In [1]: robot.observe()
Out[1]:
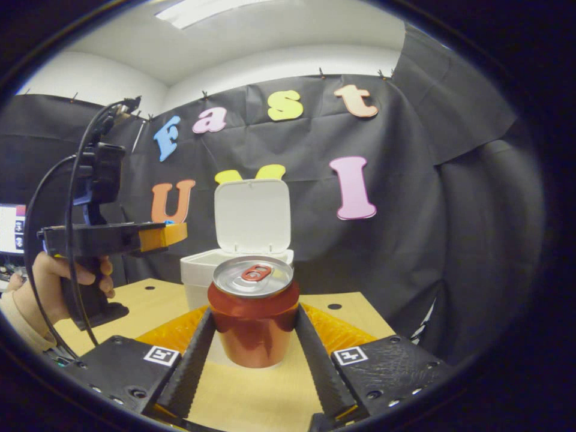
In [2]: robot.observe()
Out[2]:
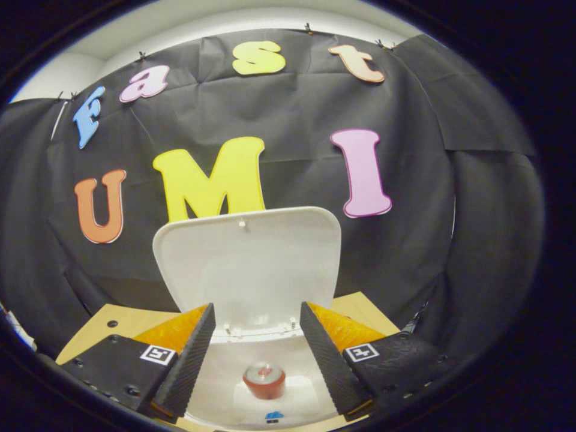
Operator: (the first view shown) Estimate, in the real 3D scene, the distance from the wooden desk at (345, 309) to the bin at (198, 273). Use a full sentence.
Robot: A straight line from the wooden desk at (345, 309) to the bin at (198, 273) would be 59.2 centimetres long.
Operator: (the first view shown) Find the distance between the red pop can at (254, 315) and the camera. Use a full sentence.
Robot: The red pop can at (254, 315) sits 9.1 centimetres from the camera.
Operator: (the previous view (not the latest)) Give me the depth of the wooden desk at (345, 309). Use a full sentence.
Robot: The camera sees the wooden desk at (345, 309) at a depth of 63.0 centimetres.
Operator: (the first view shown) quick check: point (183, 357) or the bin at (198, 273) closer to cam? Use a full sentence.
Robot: Comparing point (183, 357) with the bin at (198, 273), the nearer to the camera is point (183, 357).
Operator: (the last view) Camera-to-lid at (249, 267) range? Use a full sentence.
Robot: The distance from the camera to the lid at (249, 267) is 18.7 centimetres.
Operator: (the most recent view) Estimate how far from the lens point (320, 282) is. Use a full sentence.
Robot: The estimated depth of point (320, 282) from the camera is 21.1 centimetres.
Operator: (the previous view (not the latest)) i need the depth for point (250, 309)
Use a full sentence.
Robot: Along the camera's viewing axis, point (250, 309) is 9.3 centimetres out.
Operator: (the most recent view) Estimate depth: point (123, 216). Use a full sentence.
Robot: Point (123, 216) sits 47.3 centimetres from the camera.
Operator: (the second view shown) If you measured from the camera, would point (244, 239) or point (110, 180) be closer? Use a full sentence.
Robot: Looking at point (244, 239) and point (110, 180), the camera sits closer to point (244, 239).
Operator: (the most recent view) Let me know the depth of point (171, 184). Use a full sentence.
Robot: From the lens, point (171, 184) is about 49.9 centimetres away.
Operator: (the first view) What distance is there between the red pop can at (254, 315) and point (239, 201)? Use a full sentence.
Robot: Going straight from the red pop can at (254, 315) to point (239, 201) covers 41.1 centimetres.
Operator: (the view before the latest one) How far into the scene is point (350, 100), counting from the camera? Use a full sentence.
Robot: The distance between the camera and point (350, 100) comes out to 80.3 centimetres.
